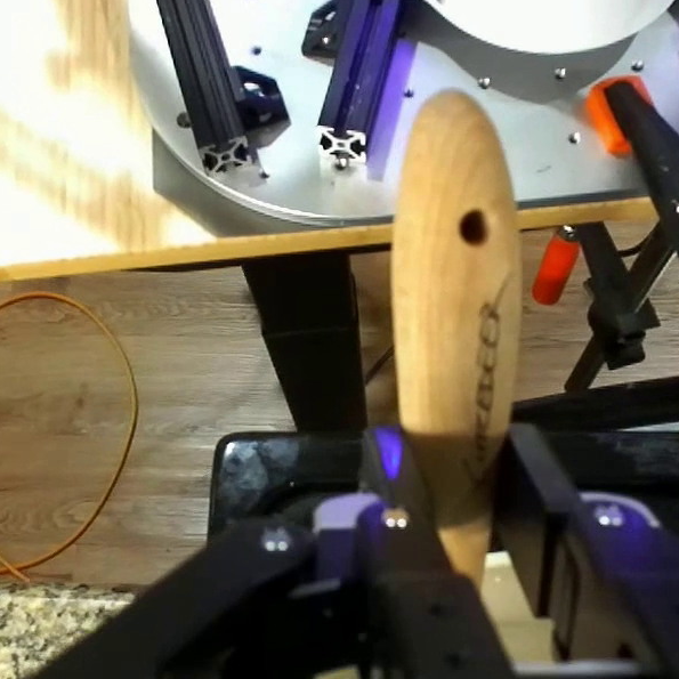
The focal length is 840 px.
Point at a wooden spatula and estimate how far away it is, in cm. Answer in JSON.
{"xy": [458, 241], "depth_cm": 14.8}
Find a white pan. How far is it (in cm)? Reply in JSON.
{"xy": [534, 35], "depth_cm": 41.8}
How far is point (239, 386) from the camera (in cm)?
138.6
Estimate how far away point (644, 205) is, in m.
0.43
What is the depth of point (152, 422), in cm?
137.7
